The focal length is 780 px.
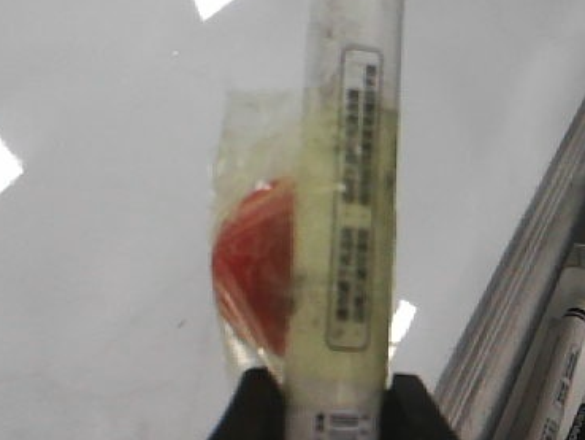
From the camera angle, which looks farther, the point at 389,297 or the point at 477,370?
the point at 477,370

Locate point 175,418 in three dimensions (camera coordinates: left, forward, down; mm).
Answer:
(28, 193, 48)

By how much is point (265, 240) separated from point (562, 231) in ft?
0.618

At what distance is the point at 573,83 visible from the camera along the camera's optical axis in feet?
1.092

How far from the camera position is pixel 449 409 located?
22.3 centimetres

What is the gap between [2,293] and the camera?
0.641 ft

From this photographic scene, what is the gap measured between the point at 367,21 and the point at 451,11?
0.234m

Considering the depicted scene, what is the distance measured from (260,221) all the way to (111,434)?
3.64 inches

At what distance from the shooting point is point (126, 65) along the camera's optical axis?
0.805 feet

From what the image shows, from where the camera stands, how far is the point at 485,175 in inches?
11.06

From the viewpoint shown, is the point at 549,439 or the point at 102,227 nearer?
the point at 102,227

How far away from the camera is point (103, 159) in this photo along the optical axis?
22.5cm

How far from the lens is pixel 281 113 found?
131 millimetres

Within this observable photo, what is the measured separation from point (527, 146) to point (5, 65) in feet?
0.613

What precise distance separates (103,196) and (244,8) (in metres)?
0.097

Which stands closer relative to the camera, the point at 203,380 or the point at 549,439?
the point at 203,380

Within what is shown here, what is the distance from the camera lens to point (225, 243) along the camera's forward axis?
0.122 meters

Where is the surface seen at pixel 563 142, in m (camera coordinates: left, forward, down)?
(-0.109, 0.310, -0.031)

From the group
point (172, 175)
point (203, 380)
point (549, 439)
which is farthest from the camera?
point (549, 439)

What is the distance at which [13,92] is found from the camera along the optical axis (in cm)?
22.6

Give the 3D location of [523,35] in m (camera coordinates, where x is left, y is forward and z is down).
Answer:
(-0.101, 0.335, -0.080)

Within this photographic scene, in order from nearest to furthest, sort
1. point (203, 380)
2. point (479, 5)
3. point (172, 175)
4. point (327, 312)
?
1. point (327, 312)
2. point (203, 380)
3. point (172, 175)
4. point (479, 5)

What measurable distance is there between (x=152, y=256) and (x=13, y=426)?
55 millimetres
